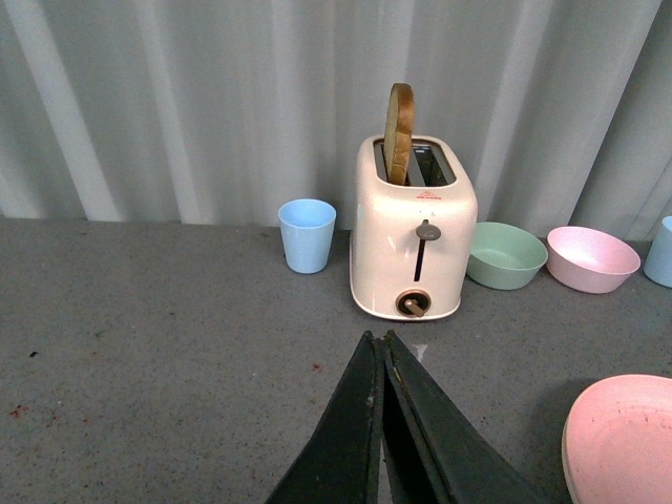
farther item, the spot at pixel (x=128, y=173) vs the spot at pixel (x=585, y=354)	the spot at pixel (x=128, y=173)
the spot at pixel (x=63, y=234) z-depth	65.6cm
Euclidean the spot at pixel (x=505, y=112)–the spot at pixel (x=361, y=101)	19.7cm
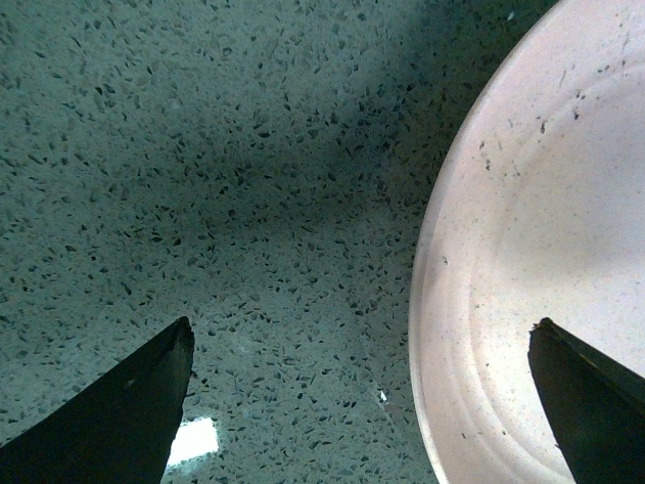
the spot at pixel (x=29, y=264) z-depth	12.0cm
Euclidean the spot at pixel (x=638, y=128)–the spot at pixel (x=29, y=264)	20.1cm
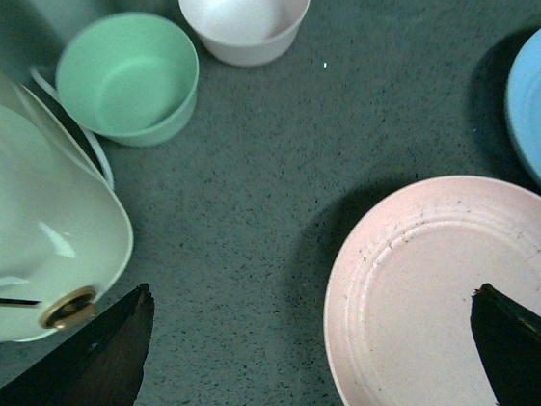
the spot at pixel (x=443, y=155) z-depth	34.8cm
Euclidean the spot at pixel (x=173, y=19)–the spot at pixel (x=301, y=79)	15.0cm
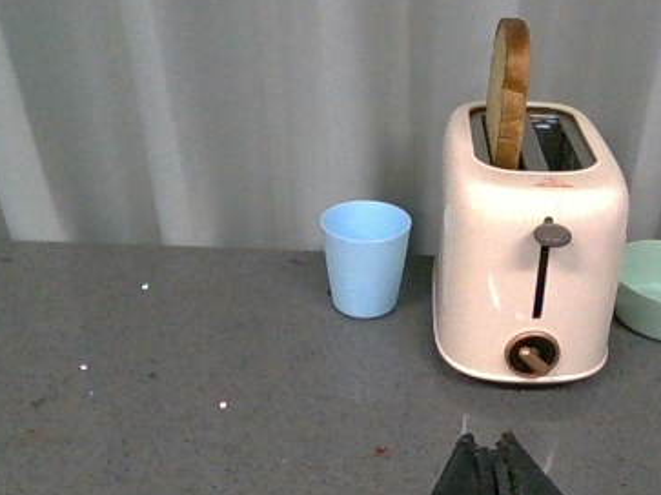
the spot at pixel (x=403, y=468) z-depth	47.5cm
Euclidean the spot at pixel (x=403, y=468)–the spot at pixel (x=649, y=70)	40.8cm
